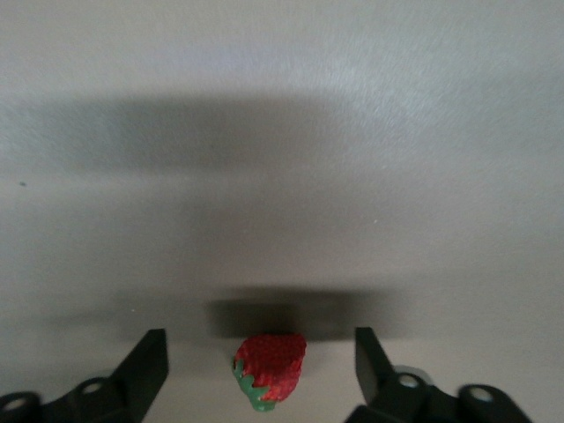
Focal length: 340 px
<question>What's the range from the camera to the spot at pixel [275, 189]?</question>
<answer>Its depth is about 14.5 centimetres.</answer>
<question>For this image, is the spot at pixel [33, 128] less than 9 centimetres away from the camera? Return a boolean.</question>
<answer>false</answer>
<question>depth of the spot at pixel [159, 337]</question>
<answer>14.4 centimetres from the camera.</answer>
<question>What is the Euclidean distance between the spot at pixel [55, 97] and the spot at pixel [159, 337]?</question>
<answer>Looks like 10.8 centimetres.</answer>
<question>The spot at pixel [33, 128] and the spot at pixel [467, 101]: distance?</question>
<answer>17.8 centimetres or so.</answer>
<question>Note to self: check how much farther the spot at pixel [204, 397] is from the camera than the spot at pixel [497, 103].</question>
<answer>I'd say 4.3 centimetres.</answer>
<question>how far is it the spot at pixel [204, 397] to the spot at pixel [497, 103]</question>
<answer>They're about 19.5 centimetres apart.</answer>
